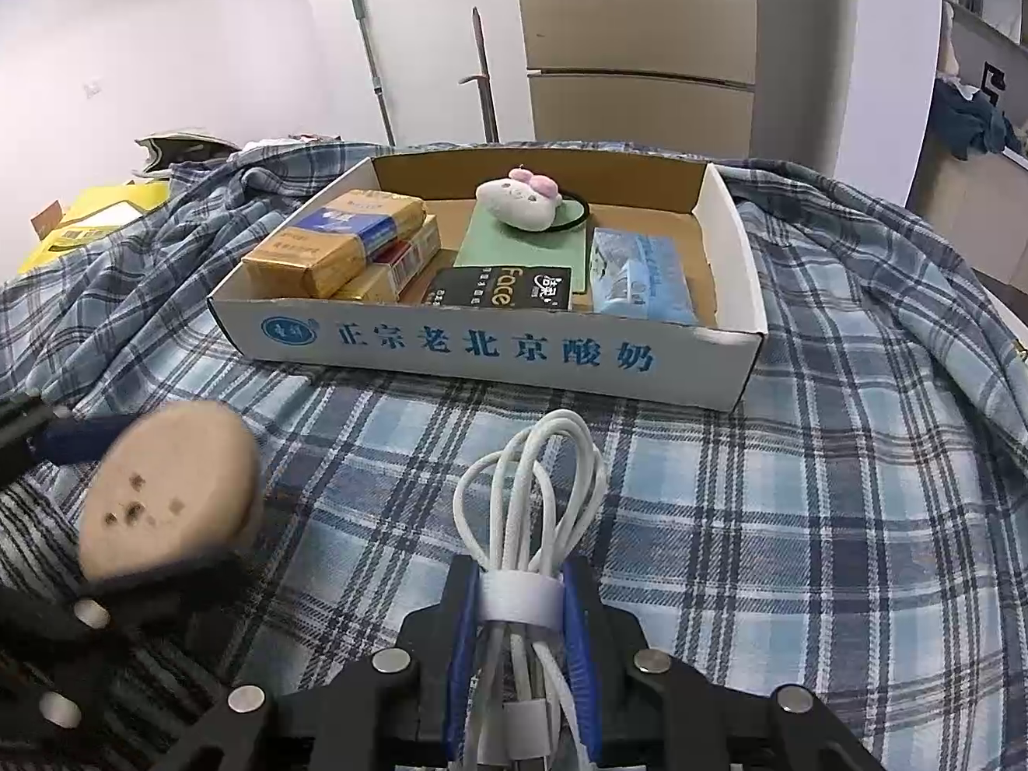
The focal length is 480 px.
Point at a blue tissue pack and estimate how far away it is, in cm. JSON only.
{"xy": [636, 271], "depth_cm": 18.5}
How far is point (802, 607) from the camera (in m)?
0.12
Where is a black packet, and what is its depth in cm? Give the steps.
Pixel: (504, 290)
Edge pixels: (429, 286), (570, 288)
Apparent span = √((570 − 429)² + (288 − 286)²) = 141 px
Physical span ≈ 6.1 cm
Distance from the camera = focal length × physical span ÷ apparent span = 480 × 6.1 ÷ 141 = 20.8 cm
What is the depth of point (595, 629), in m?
0.09
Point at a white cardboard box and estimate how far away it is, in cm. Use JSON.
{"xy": [484, 352], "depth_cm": 17.8}
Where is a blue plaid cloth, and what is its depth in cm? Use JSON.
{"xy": [865, 488], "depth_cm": 14.6}
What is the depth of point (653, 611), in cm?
13.2
